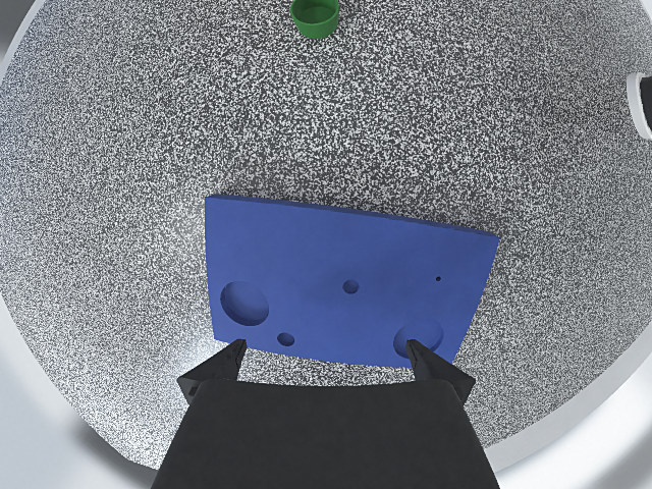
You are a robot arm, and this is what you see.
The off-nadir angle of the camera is 18°.
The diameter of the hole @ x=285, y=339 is 0.6 inches.
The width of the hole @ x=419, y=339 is 1.7 inches.
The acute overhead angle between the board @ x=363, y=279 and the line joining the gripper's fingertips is 7°.
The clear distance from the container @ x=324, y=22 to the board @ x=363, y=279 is 4.8 inches.
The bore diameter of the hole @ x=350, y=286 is 0.5 inches.
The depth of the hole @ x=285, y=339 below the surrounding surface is 0.2 inches.
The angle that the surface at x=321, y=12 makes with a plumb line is 88°.
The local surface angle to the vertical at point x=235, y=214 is 90°.
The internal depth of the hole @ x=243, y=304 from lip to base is 0.4 inches.
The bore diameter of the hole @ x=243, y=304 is 1.6 inches.
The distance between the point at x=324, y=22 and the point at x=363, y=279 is 7.0 inches.
